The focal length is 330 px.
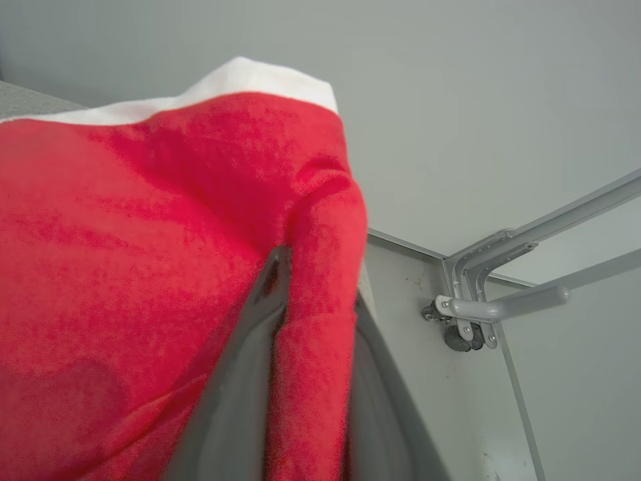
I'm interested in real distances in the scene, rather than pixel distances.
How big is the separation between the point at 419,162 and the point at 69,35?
548 mm

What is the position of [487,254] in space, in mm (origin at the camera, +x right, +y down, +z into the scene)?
(372, 29, 738)

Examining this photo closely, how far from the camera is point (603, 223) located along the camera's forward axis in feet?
2.142

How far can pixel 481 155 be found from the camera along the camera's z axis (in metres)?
0.592

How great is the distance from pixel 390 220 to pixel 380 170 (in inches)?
6.52

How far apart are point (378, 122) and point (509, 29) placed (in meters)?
0.200

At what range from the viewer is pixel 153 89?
44.4 cm

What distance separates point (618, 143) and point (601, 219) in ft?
0.503

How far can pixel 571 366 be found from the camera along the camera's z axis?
648 millimetres

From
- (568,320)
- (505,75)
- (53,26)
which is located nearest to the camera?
(53,26)

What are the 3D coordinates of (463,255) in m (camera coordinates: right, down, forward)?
(0.333, 0.034, 0.773)

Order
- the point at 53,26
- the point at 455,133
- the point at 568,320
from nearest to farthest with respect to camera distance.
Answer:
the point at 53,26
the point at 455,133
the point at 568,320

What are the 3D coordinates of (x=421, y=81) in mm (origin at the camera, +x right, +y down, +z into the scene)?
(143, -226, 463)

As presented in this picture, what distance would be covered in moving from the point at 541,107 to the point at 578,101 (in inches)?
2.24

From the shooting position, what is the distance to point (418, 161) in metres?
0.596

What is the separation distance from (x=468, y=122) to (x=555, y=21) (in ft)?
0.537

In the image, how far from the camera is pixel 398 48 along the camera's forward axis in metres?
0.421

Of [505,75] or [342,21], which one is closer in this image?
[342,21]

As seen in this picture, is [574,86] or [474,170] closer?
[574,86]

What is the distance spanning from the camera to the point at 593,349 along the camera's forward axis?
631 mm

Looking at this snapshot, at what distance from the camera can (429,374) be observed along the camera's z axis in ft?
2.224

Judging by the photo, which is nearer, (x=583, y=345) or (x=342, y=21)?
(x=342, y=21)

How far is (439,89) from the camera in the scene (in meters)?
0.476
